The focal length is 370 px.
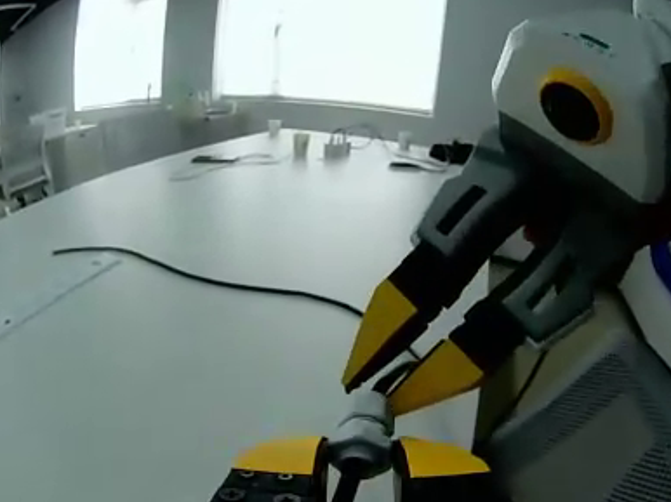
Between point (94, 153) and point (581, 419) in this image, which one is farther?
point (94, 153)

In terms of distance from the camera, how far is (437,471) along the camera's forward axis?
81 millimetres

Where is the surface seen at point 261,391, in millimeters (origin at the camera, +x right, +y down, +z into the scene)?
(-75, 138, 341)

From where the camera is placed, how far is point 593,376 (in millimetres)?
213

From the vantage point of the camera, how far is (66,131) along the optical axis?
2.78m

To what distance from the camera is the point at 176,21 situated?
2828 mm

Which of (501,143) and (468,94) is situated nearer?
(501,143)

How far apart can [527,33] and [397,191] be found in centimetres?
94.2

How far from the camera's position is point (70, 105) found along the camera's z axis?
3.68 m

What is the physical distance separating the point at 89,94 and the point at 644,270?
577.4cm

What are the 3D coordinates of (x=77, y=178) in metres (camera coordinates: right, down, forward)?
(-2.561, -0.759, 2.951)

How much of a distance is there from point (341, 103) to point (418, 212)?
1978mm

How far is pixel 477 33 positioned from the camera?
198.7 cm

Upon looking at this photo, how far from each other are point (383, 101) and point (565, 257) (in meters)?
2.61

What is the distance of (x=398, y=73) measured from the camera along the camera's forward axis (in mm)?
2366

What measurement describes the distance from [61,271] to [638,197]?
72.4cm

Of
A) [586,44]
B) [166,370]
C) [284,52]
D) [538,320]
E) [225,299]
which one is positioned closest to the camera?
[586,44]

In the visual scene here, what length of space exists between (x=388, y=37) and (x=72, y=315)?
2.57 meters

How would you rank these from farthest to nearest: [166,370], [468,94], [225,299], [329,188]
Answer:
[468,94]
[329,188]
[225,299]
[166,370]

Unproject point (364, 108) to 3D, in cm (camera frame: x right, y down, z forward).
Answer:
(19.4, -102.4, 250.1)

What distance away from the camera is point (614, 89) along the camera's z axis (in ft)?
0.25

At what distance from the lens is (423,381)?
13.5 cm

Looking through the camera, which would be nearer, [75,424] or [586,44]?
[586,44]
